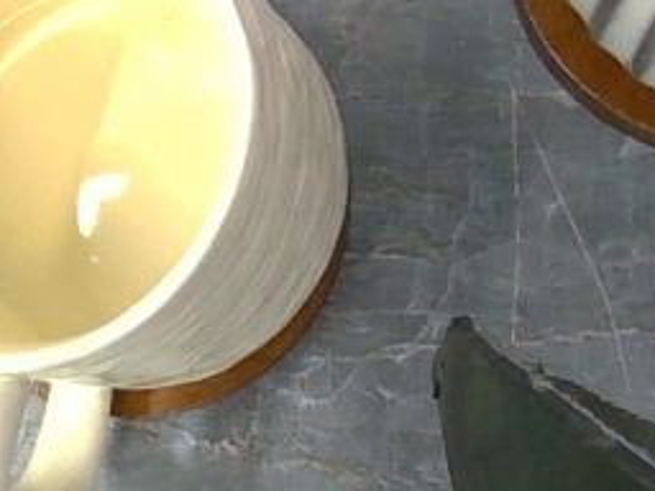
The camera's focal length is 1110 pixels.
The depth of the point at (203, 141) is 26.2 cm.
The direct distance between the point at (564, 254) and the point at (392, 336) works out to 4.4 cm.
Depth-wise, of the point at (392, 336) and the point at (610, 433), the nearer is the point at (610, 433).
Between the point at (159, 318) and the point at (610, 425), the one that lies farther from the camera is the point at (159, 318).
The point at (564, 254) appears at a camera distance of 27.1 cm.
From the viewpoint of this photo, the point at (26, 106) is 26.8 cm away.
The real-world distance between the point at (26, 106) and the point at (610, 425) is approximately 19.3 cm.
